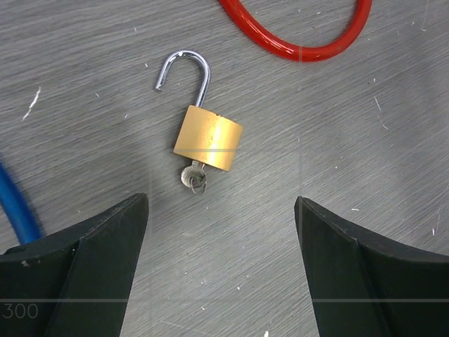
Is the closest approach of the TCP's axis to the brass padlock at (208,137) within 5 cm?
Yes
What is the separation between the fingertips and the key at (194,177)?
About 7.0 cm from the key at (194,177).
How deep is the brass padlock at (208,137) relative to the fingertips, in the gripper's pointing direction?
Roughly 7.1 cm ahead of the tips.
